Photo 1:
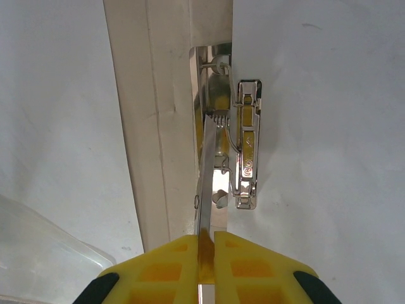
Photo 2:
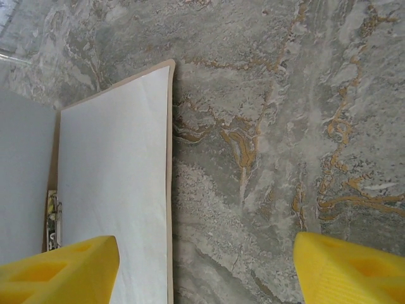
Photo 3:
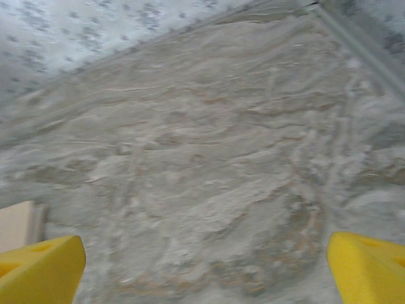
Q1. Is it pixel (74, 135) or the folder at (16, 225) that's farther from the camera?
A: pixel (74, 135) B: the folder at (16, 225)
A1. A

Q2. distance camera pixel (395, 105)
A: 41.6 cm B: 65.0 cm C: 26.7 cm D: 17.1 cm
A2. C

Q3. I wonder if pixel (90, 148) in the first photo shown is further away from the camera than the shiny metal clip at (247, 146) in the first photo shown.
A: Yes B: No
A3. A

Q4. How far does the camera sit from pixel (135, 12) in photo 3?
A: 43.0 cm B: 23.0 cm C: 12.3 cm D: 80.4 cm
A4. A

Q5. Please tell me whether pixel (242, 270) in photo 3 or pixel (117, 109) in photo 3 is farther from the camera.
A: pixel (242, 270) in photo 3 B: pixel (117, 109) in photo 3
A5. B

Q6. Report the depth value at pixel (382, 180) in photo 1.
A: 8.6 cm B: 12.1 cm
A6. B

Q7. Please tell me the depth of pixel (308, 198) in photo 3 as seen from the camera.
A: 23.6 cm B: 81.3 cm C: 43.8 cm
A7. A

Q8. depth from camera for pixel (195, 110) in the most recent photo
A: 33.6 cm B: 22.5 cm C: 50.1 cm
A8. A

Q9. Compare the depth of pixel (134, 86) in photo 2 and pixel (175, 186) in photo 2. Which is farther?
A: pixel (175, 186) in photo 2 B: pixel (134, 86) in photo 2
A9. B

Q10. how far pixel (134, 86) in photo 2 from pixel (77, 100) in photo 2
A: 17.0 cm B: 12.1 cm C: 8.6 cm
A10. B

